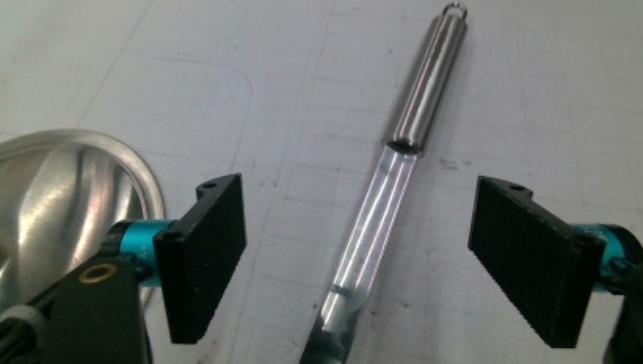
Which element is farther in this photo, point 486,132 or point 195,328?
point 486,132

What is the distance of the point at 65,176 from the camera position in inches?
6.98

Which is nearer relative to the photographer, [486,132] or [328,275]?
[328,275]

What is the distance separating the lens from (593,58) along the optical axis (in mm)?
195

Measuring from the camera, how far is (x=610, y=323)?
13.6 centimetres

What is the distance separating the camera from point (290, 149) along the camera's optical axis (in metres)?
0.183

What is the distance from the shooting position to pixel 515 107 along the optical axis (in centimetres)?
18.5

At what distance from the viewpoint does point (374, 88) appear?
0.197 meters

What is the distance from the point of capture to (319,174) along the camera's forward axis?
17.5 cm

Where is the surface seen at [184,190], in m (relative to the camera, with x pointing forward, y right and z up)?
(0.177, -0.071, -0.005)

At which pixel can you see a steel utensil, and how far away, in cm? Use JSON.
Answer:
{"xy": [385, 187], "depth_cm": 17.0}

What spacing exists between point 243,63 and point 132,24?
9.3 cm

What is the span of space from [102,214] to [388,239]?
0.140m

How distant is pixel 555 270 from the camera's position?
6.9 centimetres

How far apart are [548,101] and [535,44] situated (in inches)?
1.69

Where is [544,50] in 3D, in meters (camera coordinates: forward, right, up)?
(0.201, 0.134, 0.079)

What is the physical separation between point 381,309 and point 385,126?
0.310 feet

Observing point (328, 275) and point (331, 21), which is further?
point (331, 21)
